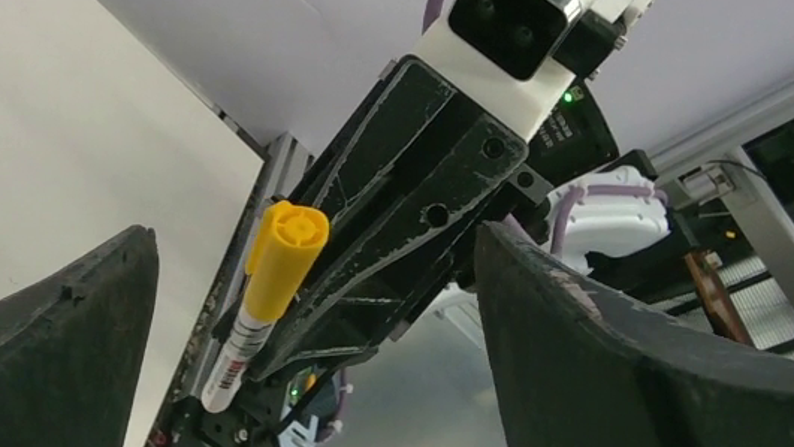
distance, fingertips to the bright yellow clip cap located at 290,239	1.6 centimeters
